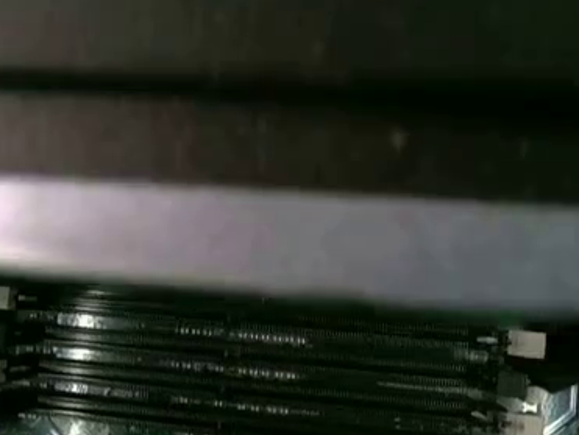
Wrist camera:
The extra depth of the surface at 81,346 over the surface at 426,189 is 15 centimetres.
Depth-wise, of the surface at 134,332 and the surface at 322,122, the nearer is the surface at 322,122.
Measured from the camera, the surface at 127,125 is 3 centimetres away.
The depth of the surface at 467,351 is 17 centimetres.
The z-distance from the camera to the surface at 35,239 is 3 centimetres.
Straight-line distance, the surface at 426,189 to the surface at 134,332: 16 centimetres.
